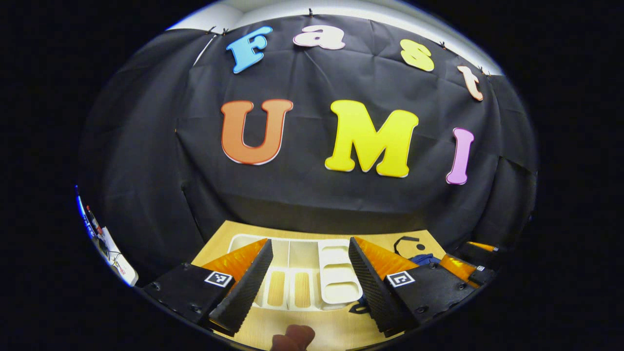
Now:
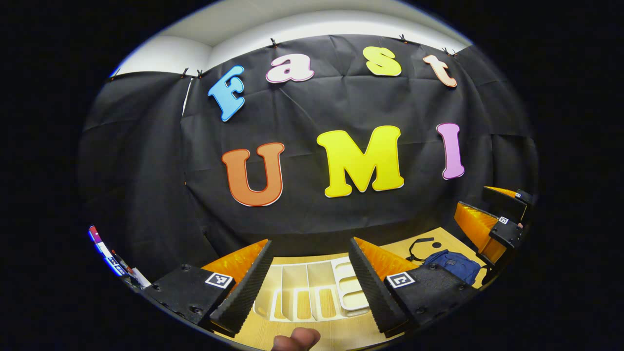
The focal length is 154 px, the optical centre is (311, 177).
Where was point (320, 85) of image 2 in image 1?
[348, 56]
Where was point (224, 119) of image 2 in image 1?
[236, 70]
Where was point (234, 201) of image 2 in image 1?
[223, 154]
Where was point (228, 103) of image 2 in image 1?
[245, 56]
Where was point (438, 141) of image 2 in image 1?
[451, 143]
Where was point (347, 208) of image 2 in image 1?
[344, 185]
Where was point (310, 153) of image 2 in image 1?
[320, 118]
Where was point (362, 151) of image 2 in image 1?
[376, 129]
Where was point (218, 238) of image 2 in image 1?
[196, 196]
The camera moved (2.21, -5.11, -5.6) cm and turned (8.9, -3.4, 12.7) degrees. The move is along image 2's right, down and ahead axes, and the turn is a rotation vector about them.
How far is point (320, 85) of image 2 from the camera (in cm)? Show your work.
In image 1: (348, 56)
Lens distortion: too large to triangulate
Depth ≈ 51.6 cm
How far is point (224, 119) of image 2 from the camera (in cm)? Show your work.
In image 1: (236, 70)
Lens distortion: too large to triangulate
Depth ≈ 56.6 cm
